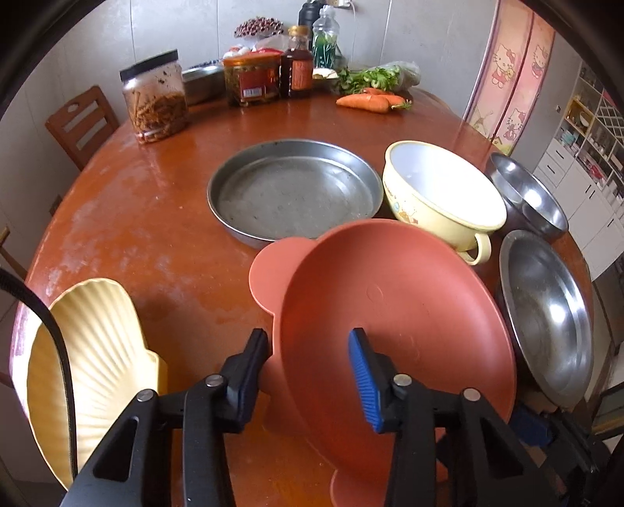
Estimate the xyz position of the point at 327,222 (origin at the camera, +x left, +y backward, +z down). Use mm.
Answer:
(-13, -180, -38)

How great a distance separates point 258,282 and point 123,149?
37.5 cm

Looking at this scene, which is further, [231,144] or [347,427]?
[231,144]

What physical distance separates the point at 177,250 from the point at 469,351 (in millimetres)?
215

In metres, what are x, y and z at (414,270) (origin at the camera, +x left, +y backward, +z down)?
(-0.068, -0.146, -0.002)

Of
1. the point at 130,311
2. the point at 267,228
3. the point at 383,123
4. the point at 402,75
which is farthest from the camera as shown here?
the point at 402,75

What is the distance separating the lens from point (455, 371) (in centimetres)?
11.8

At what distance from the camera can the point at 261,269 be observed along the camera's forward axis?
4.90 inches

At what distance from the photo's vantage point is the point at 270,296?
0.117 m

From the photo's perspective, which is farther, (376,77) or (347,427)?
(376,77)

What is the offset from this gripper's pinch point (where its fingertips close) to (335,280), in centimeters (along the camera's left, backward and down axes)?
(-1.5, -0.7, -3.0)

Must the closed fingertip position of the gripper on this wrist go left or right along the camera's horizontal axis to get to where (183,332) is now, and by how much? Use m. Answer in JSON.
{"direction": "left", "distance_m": 0.077}

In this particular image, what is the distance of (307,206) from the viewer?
0.190 meters

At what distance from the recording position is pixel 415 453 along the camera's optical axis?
45mm

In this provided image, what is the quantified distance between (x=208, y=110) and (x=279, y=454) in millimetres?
473

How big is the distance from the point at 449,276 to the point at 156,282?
0.201 metres

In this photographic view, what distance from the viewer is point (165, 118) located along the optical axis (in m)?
0.247

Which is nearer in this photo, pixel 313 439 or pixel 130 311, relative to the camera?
pixel 313 439

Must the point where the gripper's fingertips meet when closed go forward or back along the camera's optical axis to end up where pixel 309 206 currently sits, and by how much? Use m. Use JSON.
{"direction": "forward", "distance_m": 0.059}

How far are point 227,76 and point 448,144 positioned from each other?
39.0cm

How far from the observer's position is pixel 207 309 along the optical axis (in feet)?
0.454

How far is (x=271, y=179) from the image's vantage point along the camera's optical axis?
206 millimetres

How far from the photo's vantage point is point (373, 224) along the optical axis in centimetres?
14.1

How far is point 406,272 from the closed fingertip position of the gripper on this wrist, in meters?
0.073

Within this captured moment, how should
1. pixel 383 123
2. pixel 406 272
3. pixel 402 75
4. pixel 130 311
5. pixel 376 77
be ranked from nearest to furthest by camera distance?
1. pixel 130 311
2. pixel 406 272
3. pixel 383 123
4. pixel 376 77
5. pixel 402 75

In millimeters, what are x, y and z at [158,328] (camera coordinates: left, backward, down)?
(97, -128, 36)

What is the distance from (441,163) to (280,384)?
22.8 cm
